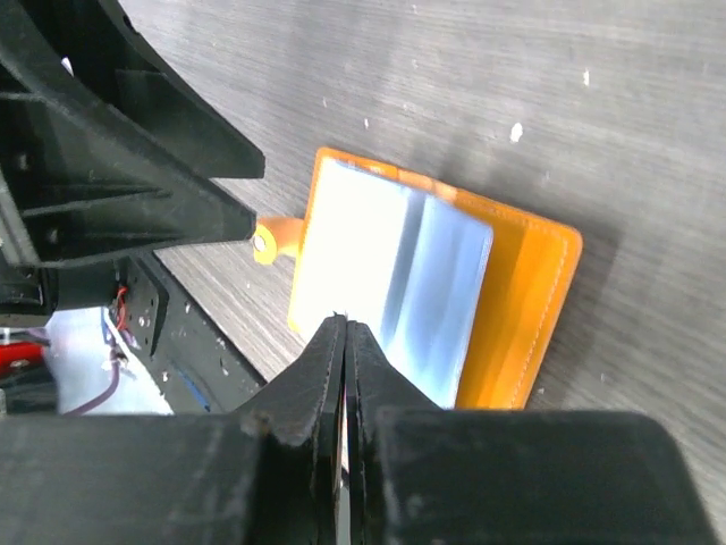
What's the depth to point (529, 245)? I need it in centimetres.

16 cm

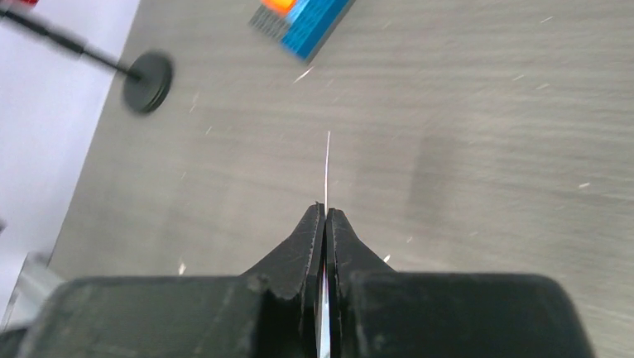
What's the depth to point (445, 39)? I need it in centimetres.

35 cm

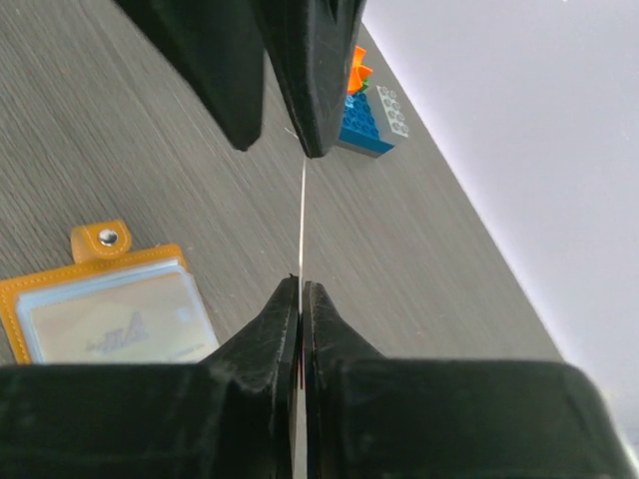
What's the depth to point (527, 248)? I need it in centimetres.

69 cm

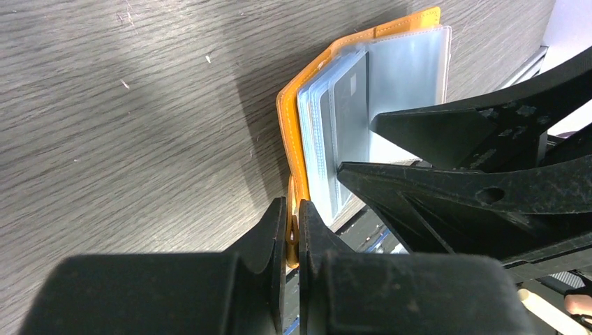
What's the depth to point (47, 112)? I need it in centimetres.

10 cm

